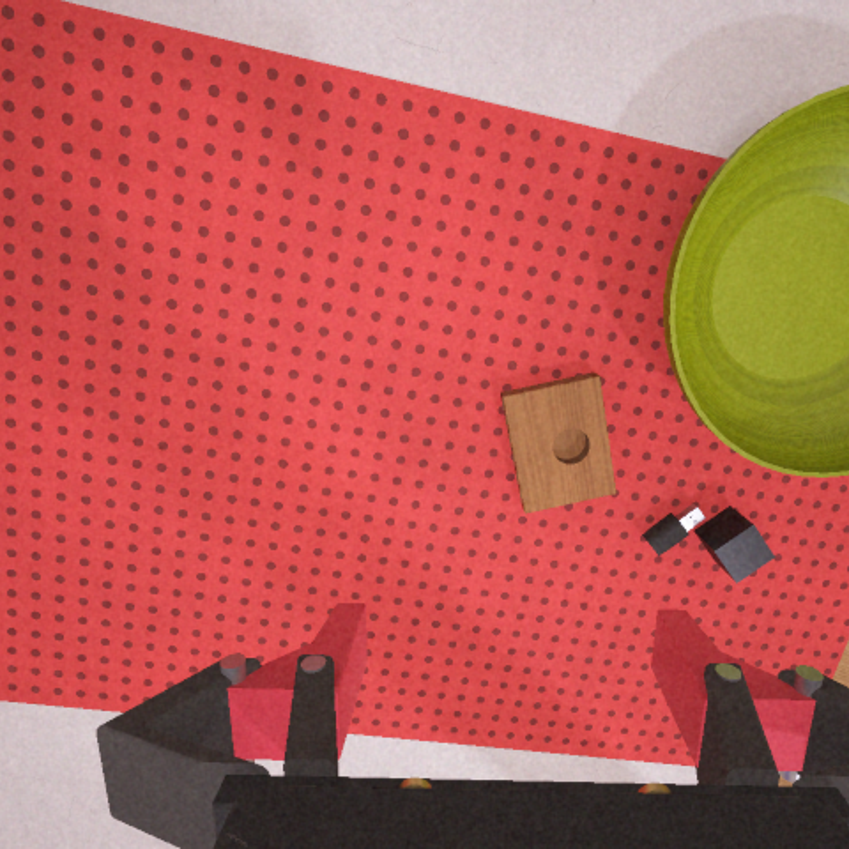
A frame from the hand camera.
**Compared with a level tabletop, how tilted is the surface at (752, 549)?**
0°

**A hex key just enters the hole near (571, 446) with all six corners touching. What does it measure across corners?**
2 cm

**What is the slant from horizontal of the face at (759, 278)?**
0°

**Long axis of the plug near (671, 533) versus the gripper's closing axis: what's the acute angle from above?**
40°

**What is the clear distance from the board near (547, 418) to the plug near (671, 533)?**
3 cm

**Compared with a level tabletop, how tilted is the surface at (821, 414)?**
35°

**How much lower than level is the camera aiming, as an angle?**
74°

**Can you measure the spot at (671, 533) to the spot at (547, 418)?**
9 cm

